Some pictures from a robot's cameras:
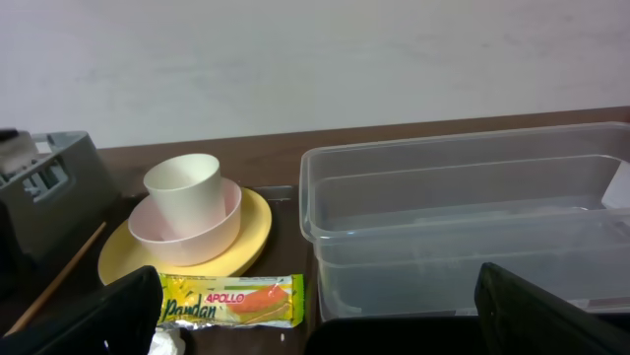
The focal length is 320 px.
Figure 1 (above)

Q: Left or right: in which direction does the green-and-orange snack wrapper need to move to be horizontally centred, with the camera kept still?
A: Right.
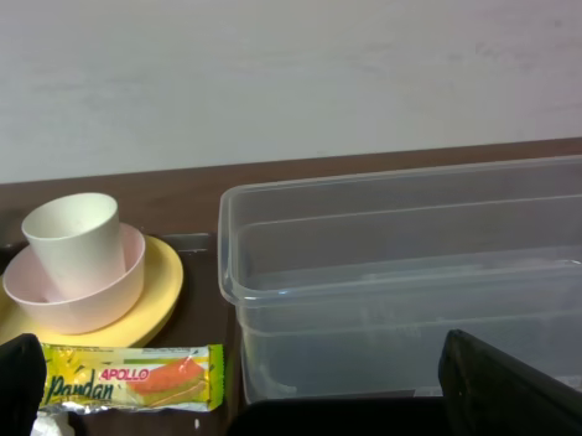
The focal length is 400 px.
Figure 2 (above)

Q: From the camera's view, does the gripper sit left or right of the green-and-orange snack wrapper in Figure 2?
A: Right.
